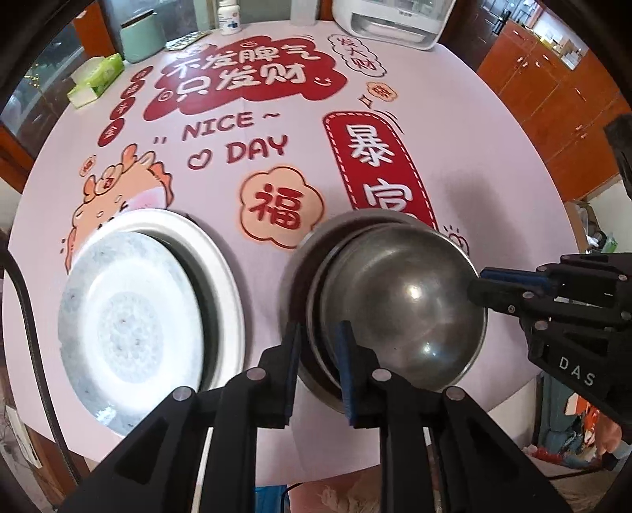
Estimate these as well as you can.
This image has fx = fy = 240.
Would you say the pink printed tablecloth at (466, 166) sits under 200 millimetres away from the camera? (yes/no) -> No
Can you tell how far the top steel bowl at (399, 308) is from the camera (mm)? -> 149
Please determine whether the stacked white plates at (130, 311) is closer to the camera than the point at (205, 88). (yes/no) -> Yes
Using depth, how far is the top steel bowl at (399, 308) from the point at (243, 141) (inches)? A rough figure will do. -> 9
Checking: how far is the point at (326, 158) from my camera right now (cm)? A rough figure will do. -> 24
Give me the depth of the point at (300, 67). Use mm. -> 297
